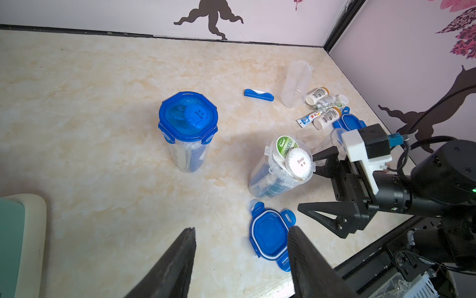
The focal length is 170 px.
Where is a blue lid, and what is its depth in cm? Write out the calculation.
Location: (187, 112)
Endpoints: (159, 117), (217, 118)
Size in pixels = √((217 - 159)² + (118 - 117)²) = 58 px
Physical size ≈ 8.3 cm
Depth = focal length × physical size / size in pixels = 170 × 8.3 / 58 = 24.3 cm
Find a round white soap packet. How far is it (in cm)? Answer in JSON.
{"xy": [298, 162], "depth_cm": 25.8}
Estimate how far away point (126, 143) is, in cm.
34.9
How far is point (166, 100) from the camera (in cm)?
25.1
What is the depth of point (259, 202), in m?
0.359
